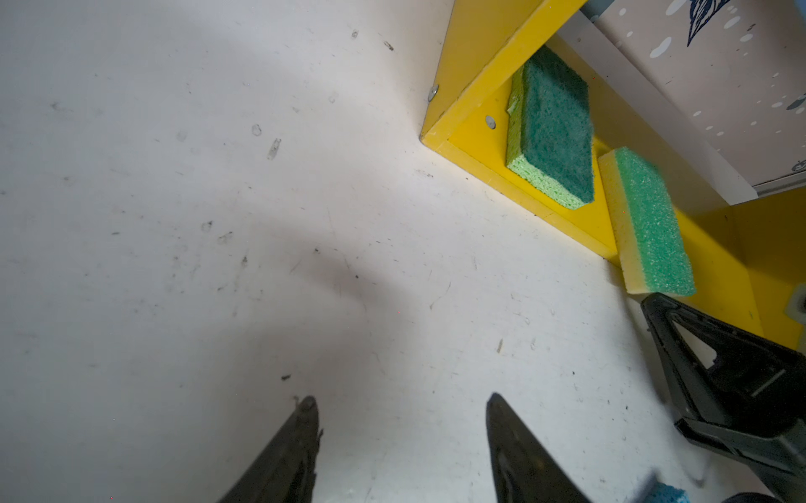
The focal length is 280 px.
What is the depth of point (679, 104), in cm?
48.8
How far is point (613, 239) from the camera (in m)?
0.237
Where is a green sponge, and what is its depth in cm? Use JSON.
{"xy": [550, 135], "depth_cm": 19.2}
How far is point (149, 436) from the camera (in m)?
0.091
